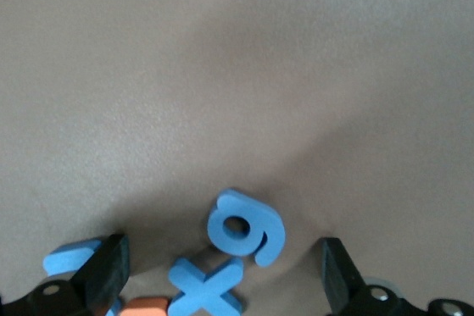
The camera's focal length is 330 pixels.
[INFO] gap fingertips the small blue X-shaped letter @ <204, 291> (mm): 27
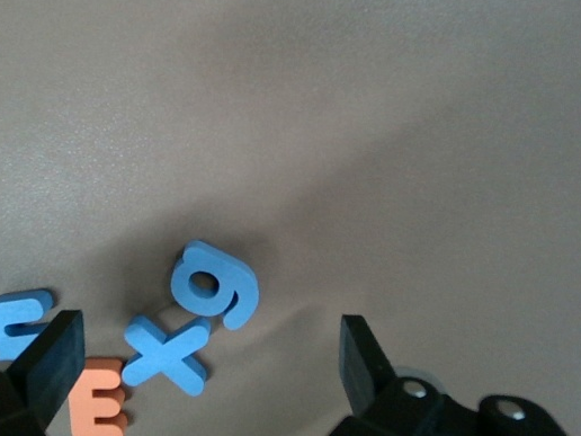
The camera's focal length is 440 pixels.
[INFO] gap fingertips the small blue X-shaped letter @ <164, 354> (mm): 19
